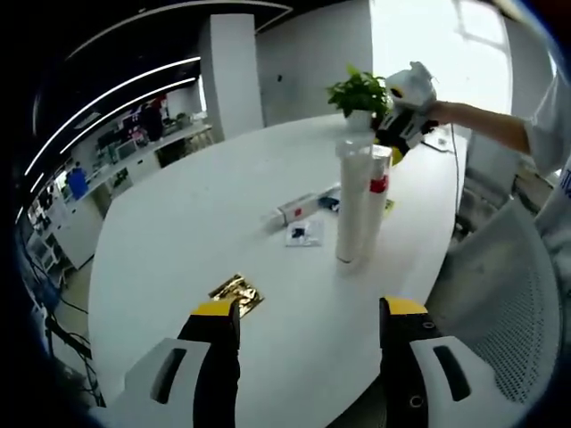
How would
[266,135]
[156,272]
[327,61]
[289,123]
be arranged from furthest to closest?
[327,61], [289,123], [266,135], [156,272]

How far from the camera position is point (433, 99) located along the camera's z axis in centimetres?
20.7

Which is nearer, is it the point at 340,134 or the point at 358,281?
the point at 358,281

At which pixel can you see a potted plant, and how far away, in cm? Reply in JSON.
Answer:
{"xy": [359, 92], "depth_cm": 77.9}

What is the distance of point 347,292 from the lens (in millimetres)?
244

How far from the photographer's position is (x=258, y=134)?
1019mm

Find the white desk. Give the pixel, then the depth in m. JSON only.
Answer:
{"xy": [178, 241], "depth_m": 0.346}

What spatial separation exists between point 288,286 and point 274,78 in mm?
3268

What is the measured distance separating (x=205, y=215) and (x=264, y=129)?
893 mm

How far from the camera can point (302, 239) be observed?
330mm

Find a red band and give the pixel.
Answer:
(377, 178)

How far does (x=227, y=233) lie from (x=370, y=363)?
332 millimetres

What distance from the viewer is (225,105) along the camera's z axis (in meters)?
2.093

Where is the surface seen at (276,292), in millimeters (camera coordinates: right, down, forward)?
(-39, 103, 253)

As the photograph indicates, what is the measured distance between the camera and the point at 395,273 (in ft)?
0.845

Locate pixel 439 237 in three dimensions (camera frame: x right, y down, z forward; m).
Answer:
(0.265, 0.035, 0.300)

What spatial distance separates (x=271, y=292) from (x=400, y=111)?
0.368 m

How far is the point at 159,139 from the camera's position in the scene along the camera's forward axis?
83.69 inches

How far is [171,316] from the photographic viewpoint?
21.3cm

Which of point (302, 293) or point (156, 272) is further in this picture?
point (156, 272)
